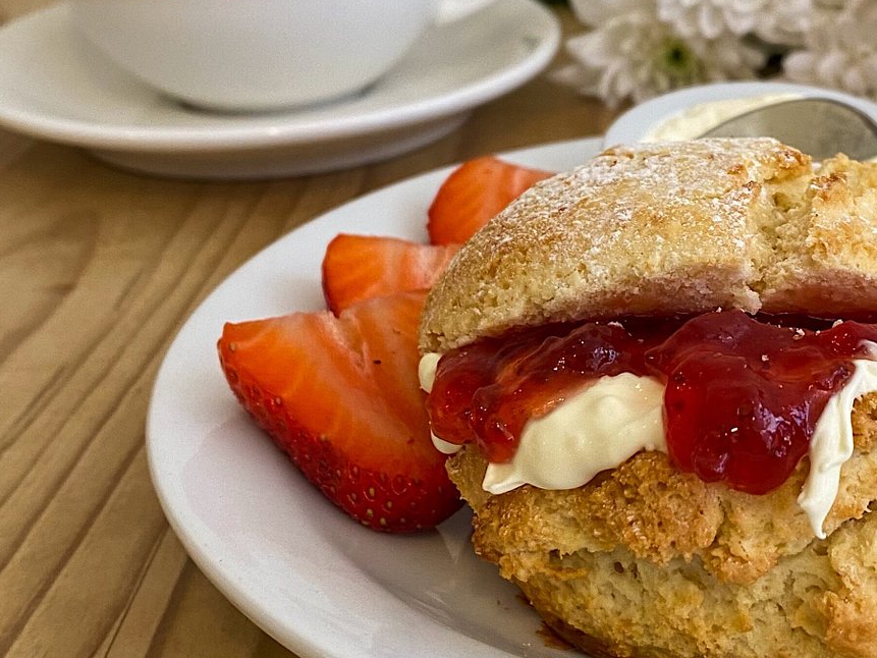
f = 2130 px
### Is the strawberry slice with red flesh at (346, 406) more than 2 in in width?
No

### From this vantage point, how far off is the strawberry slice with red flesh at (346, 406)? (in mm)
Approximately 305 mm.

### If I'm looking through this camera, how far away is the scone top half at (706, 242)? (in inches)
10.9 in, roughly.

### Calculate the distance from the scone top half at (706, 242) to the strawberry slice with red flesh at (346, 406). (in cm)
6.3 cm

